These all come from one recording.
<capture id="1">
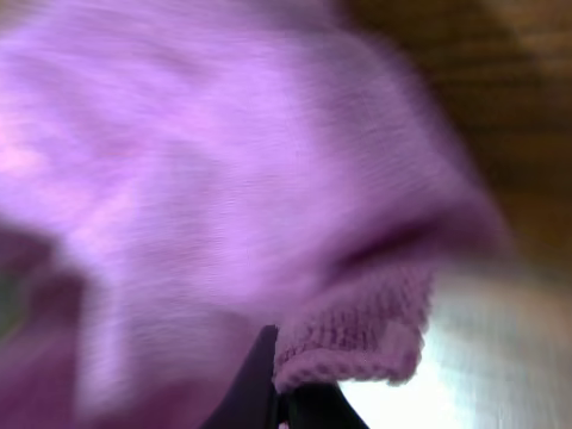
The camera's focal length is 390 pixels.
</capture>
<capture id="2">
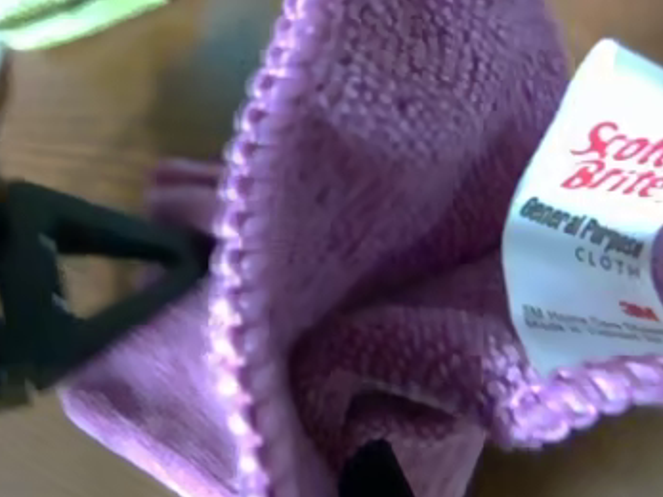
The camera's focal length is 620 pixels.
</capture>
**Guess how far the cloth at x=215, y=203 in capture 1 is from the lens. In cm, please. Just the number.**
16.7

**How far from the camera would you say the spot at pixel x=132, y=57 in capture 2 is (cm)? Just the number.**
33.0

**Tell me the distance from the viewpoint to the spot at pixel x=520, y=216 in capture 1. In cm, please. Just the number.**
11.0

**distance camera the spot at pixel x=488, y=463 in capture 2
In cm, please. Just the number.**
17.5

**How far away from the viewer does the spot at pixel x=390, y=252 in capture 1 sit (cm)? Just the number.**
13.1

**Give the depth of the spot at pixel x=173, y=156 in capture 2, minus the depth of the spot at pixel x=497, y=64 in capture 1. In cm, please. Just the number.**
18.2

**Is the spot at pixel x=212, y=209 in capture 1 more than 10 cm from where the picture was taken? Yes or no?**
yes

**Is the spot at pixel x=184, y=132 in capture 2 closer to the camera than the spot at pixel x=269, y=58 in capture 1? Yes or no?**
no

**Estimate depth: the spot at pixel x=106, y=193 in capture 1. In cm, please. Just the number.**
19.1

